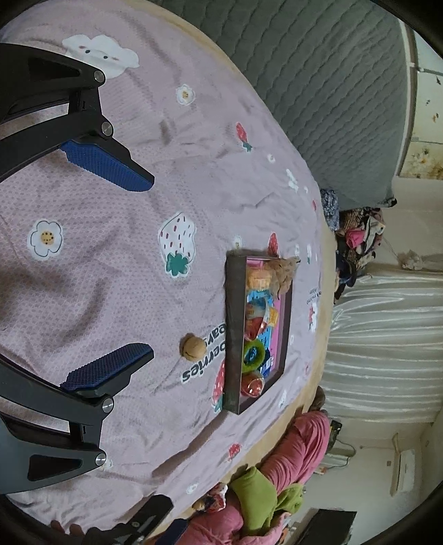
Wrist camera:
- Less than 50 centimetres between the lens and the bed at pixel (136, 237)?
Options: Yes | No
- Yes
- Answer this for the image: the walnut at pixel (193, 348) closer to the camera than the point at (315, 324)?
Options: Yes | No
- Yes
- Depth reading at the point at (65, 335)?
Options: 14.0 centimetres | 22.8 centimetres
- 14.0 centimetres
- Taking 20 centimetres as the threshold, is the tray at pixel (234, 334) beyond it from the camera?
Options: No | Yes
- Yes
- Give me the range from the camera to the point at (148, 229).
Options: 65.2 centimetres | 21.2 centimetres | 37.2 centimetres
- 21.2 centimetres
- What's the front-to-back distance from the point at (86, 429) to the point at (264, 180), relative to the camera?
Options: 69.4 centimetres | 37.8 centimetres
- 37.8 centimetres
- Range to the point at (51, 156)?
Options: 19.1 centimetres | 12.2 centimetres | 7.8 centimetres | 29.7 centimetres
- 12.2 centimetres
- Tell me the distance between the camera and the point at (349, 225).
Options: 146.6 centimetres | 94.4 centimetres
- 146.6 centimetres
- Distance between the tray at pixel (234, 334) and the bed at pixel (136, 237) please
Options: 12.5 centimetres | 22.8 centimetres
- 22.8 centimetres
